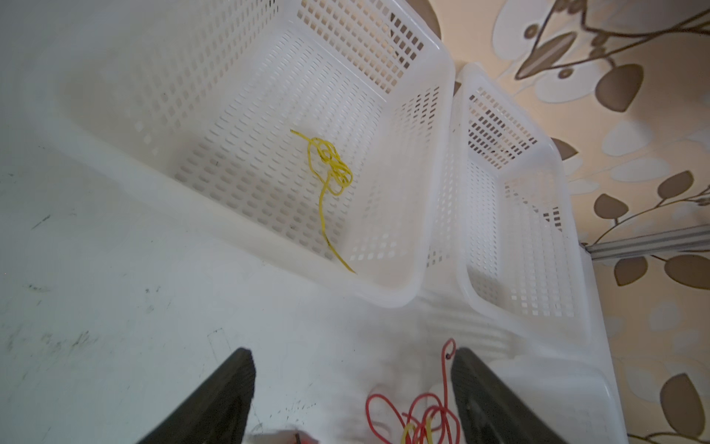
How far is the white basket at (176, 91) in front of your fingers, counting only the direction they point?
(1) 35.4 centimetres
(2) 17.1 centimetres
(2)
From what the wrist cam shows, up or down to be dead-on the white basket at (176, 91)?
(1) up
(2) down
(1)
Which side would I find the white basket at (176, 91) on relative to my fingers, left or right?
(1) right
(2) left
(2)
